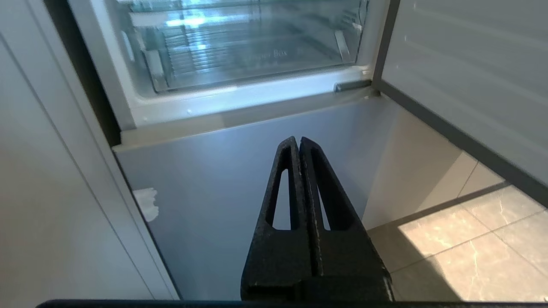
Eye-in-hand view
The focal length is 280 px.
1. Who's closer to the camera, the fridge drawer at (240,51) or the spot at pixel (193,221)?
the fridge drawer at (240,51)
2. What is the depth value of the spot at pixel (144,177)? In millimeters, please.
518 mm
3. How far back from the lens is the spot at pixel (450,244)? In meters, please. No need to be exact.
1.15 m
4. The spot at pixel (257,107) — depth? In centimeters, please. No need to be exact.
57 cm
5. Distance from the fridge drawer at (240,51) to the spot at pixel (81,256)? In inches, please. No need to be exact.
25 in
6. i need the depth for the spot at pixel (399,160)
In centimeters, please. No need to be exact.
87 cm
